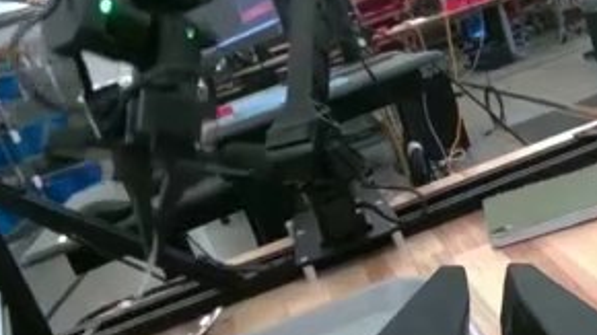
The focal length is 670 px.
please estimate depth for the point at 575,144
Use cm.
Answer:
About 82.2 cm.
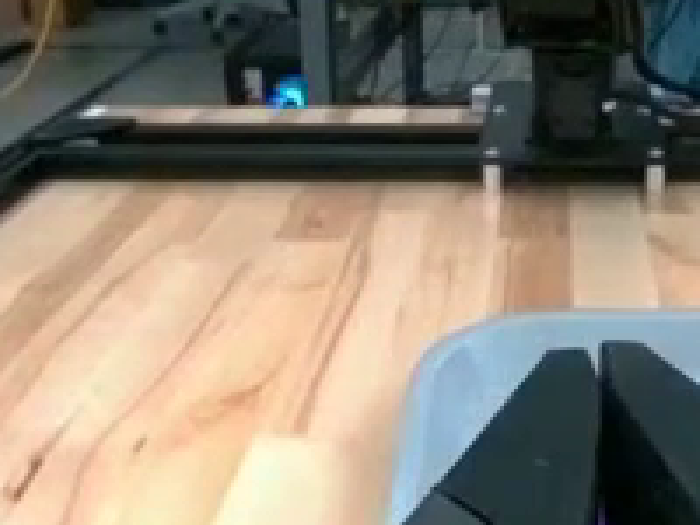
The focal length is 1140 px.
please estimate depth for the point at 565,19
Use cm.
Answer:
About 71.3 cm.
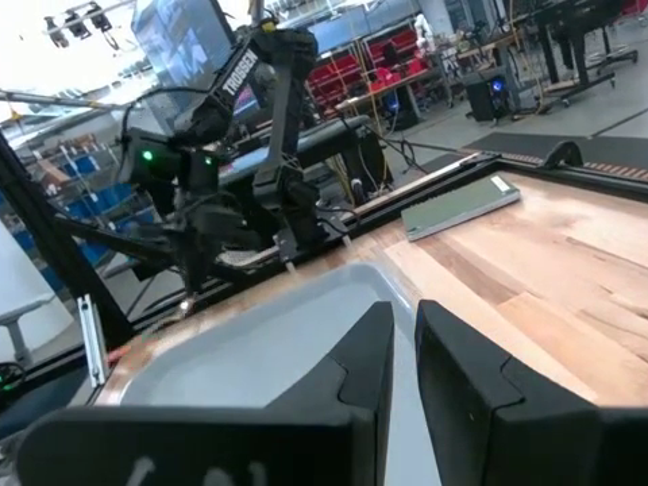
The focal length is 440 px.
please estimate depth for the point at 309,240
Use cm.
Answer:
About 78.1 cm.
